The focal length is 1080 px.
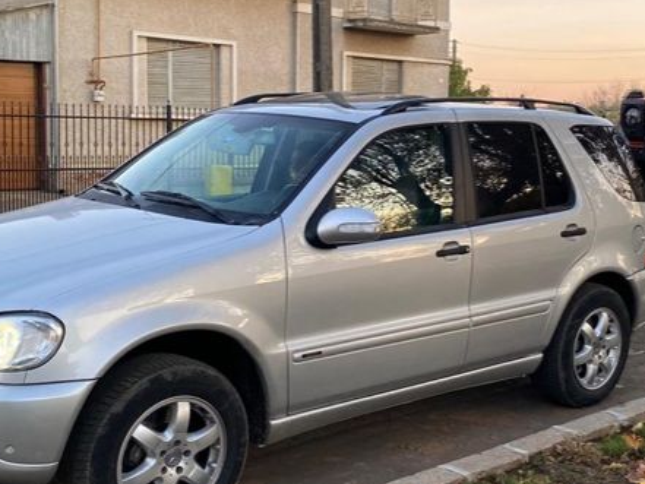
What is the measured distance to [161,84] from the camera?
21804mm

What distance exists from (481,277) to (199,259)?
66.7 inches

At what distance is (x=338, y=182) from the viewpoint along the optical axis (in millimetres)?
4929

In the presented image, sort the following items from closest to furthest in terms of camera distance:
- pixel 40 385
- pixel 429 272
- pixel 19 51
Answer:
pixel 40 385
pixel 429 272
pixel 19 51

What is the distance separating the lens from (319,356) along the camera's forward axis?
4.72m

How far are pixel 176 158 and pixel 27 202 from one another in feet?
39.4

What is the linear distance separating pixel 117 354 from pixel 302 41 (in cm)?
2032

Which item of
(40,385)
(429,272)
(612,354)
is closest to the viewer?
(40,385)

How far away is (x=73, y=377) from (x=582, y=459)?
2610 mm

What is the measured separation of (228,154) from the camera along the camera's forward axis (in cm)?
533

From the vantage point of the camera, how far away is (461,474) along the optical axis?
4.88 meters

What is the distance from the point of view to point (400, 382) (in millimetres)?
5129

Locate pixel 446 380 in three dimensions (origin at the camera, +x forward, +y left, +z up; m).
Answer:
(5.39, -0.63, -0.70)

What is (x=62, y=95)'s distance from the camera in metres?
19.7

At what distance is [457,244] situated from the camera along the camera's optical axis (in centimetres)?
530

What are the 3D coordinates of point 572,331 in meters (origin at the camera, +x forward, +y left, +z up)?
(6.01, -1.42, -0.51)

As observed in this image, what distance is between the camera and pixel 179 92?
22.1 metres

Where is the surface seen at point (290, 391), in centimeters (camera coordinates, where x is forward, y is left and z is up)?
(465, 13, -64)

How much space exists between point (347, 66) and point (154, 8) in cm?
560

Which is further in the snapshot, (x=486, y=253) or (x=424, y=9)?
(x=424, y=9)

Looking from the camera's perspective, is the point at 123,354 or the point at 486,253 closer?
the point at 123,354

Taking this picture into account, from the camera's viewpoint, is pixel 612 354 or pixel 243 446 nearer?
pixel 243 446

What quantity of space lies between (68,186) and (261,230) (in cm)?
1422
